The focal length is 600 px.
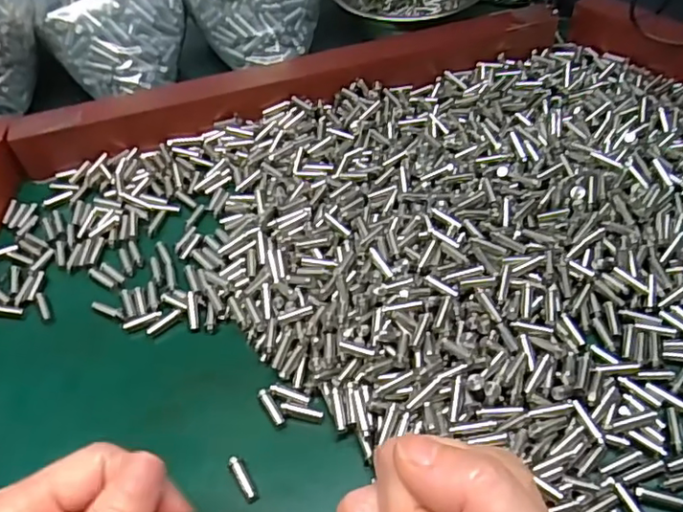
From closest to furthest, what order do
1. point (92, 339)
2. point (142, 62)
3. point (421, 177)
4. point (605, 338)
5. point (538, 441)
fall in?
point (538, 441)
point (605, 338)
point (92, 339)
point (421, 177)
point (142, 62)

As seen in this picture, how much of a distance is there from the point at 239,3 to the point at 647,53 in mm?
299

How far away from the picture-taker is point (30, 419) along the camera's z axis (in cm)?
30.0

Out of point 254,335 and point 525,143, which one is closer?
point 254,335

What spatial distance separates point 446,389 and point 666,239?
0.512ft

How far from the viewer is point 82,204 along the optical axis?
394 mm

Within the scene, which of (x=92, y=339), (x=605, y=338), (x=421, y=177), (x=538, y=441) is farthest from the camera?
(x=421, y=177)

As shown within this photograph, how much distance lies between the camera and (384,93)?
43.5 centimetres

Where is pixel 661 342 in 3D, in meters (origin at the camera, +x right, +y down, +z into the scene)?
(0.157, 0.042, 0.291)

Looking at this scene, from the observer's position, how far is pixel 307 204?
365 mm

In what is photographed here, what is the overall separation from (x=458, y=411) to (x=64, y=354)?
0.21 metres

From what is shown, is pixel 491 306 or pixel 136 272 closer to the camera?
pixel 491 306

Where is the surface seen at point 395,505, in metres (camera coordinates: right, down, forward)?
(0.015, 0.070, 0.167)

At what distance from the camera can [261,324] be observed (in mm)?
314

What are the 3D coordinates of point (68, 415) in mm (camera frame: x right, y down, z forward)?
(-138, 81, 302)

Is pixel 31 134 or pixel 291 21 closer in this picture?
pixel 31 134

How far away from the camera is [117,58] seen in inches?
16.86

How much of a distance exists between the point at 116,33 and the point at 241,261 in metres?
0.21

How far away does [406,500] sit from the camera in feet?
0.54

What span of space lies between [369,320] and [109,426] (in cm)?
14.0

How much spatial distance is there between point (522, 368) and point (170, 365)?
0.18 meters

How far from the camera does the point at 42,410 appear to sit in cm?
30.4

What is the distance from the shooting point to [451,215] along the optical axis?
0.34 metres
